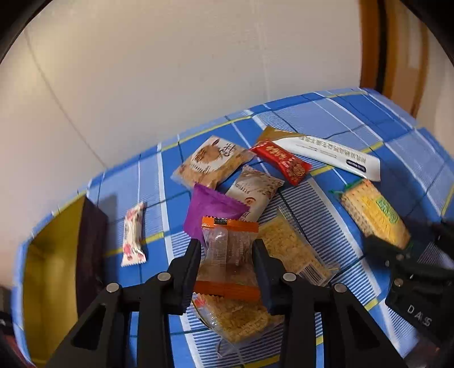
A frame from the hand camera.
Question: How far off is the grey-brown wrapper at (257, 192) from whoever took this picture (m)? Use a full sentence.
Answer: Looking through the camera, the grey-brown wrapper at (257, 192) is about 0.174 meters away.

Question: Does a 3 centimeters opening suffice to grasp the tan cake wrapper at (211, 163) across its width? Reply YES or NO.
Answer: NO

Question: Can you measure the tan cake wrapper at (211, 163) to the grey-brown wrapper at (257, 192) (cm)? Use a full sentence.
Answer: In the real scene, the tan cake wrapper at (211, 163) and the grey-brown wrapper at (257, 192) are separated by 6.6 centimeters, point to point.

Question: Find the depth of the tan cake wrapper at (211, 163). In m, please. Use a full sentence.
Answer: From the viewpoint of this photo, the tan cake wrapper at (211, 163) is 0.201 meters away.

